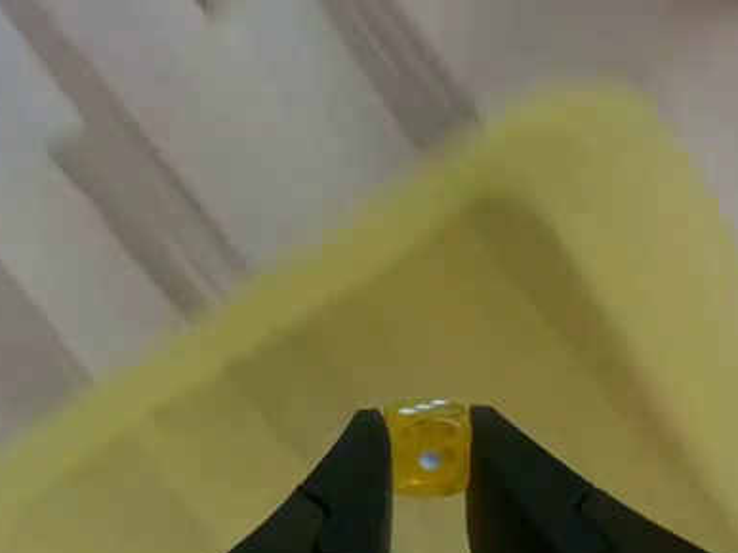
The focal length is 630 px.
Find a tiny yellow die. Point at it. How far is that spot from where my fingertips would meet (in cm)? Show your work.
Where the fingertips would meet: pixel (441, 445), depth ≈ 10.9 cm
Tiny yellow die: pixel (426, 449), depth ≈ 10.0 cm
Forward = object depth − fingertip depth = 10.0 − 10.9 = -0.9 cm
Right of the fingertips ≈ -0.3 cm
Down from the fingertips ≈ -0.1 cm
Distance = √(forward² + right² + down²) = √((-0.9)² + (-0.3)² + (-0.1)²) = 1.0 cm
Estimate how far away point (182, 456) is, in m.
0.18
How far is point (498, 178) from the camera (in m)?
0.17
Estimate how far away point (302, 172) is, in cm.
16.8
